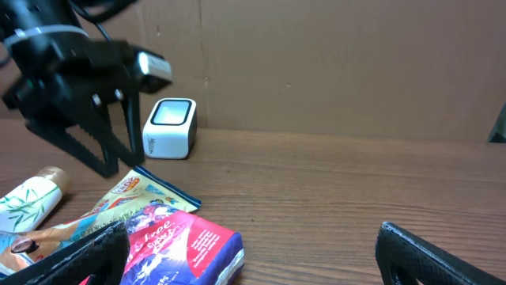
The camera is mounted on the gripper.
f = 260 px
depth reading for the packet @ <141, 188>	35.5cm.
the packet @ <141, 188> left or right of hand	Left.
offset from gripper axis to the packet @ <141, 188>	Left 15.4cm, down 13.6cm.
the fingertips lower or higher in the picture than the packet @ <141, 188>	Lower.
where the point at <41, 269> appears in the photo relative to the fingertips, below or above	Below.
